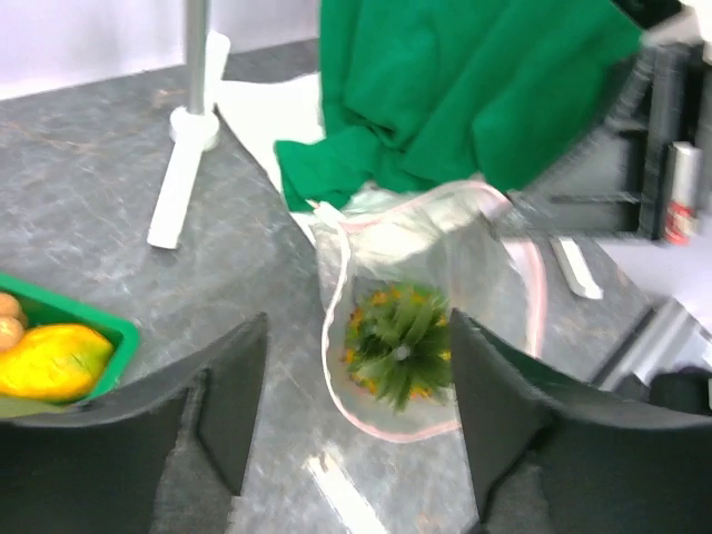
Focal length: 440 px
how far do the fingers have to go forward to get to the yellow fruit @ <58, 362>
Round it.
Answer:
about 3 in
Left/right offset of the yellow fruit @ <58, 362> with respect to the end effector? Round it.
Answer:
left 10 in
